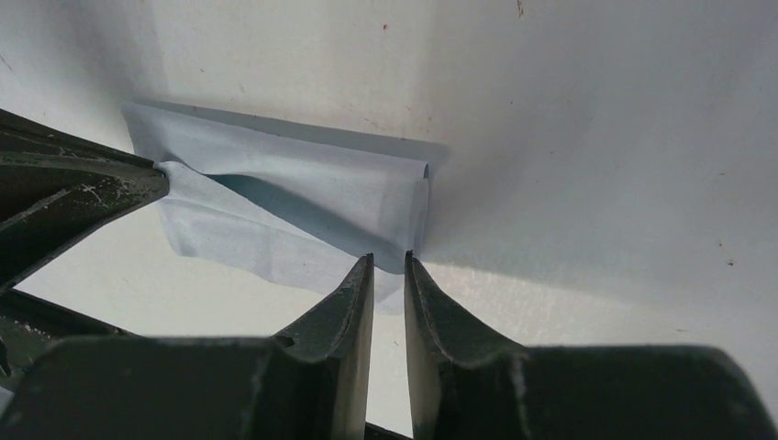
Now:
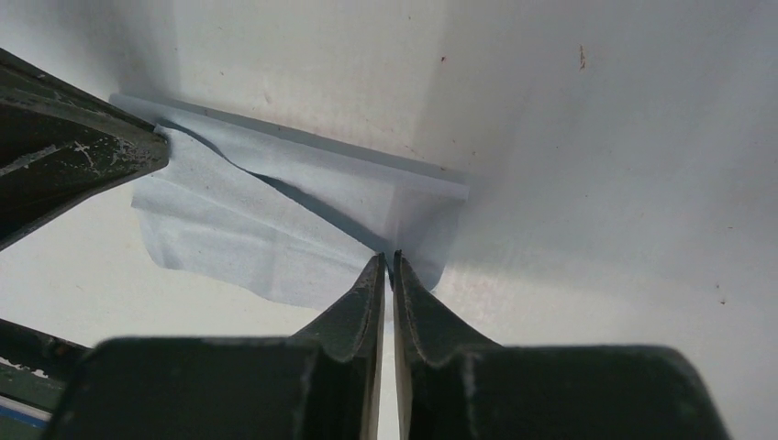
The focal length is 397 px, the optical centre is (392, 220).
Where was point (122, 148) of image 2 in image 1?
moved
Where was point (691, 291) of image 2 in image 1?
[687, 252]
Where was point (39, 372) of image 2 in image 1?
hidden
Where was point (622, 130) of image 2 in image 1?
[575, 77]
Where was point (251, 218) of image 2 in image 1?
[245, 204]
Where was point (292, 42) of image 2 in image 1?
[252, 32]
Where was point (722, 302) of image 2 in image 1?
[726, 262]
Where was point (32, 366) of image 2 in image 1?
hidden
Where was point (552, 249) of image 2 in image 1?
[526, 214]
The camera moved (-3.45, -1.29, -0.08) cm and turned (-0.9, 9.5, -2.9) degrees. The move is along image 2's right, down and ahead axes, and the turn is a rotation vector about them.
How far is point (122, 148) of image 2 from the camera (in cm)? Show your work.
Same point in image 1: it moved, so can't triangulate
Estimated depth ≈ 13.0 cm
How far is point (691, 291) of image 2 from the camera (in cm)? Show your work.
Same point in image 1: (687, 252)
Lens distortion: small
Corrected for the turn = (687, 252) rotated by (0.9, -9.5, 2.9) degrees = (593, 255)
Shift in x = 593 − 691 = -98 px
Pixels from centre = 593 − 392 = 201 px
Depth = (focal length × move right − pixels from centre × move ahead) ÷ shift = (397 × (-3.45) − 201 × (-0.08)) ÷ (-98) = (-1369.65 − (-16.08)) ÷ (-98) = -1353.57 ÷ (-98) = 13.8 cm
